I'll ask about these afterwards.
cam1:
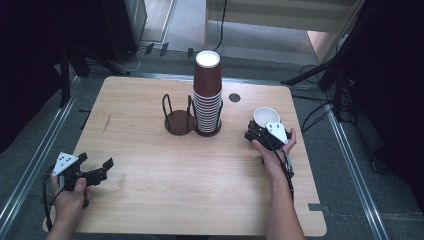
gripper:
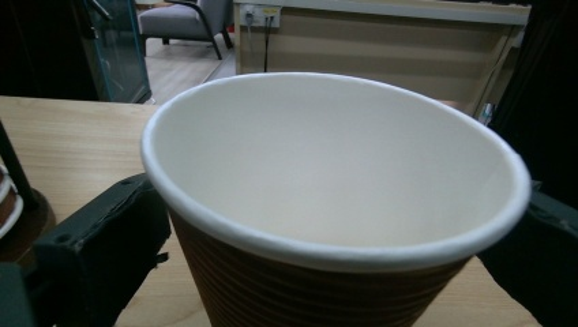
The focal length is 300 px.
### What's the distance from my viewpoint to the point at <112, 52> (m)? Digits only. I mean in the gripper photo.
1.53

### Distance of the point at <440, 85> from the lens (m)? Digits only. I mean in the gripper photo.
1.40

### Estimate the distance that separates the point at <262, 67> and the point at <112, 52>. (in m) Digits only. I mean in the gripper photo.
0.83

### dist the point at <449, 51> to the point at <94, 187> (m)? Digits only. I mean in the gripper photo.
1.49

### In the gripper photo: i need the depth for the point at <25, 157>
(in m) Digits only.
0.24

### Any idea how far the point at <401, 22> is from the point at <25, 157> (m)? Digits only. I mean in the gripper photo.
1.37

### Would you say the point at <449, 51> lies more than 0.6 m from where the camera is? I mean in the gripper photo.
Yep

